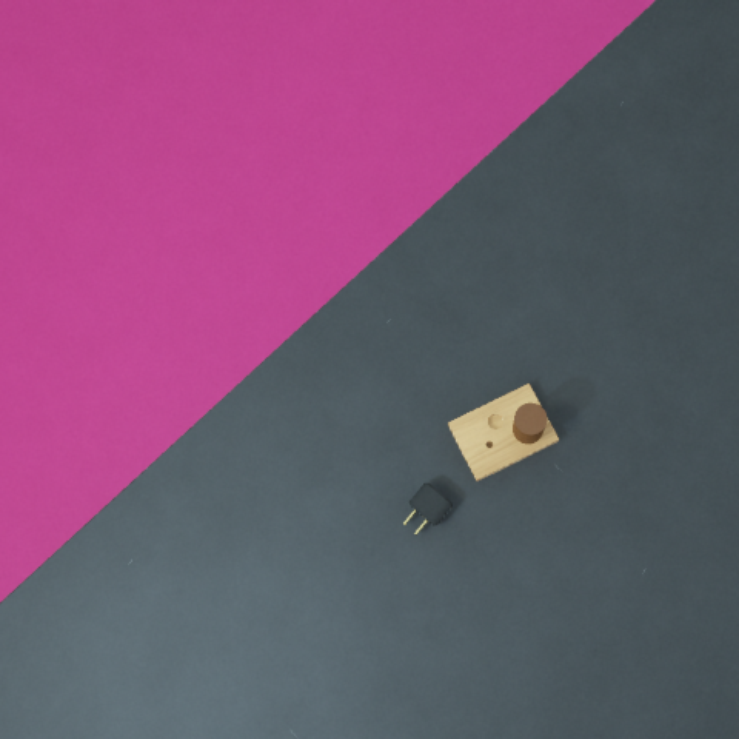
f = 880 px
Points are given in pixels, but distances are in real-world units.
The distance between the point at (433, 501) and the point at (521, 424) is 99 mm.
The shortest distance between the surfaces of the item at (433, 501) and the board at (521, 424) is 29 mm.
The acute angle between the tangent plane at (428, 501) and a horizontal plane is 1°.
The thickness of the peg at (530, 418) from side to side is 27 mm.
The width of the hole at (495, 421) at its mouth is 14 mm.
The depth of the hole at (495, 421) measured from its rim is 5 mm.
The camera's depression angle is 73°.
